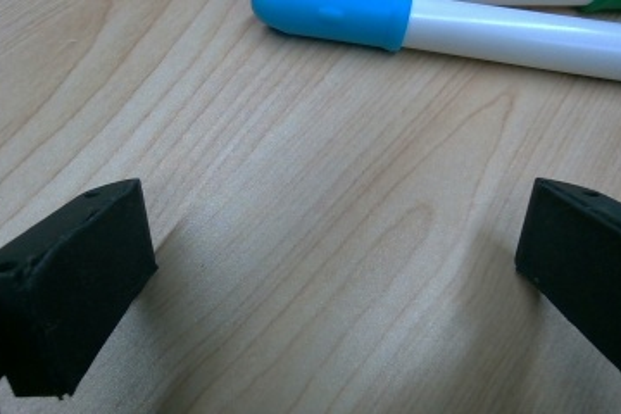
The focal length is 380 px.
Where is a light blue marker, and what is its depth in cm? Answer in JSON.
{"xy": [571, 45], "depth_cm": 11.0}
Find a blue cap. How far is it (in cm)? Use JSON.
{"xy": [364, 21], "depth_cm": 11.2}
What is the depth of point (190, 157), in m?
0.10
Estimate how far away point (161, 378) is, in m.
0.09
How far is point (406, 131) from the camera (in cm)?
11.0
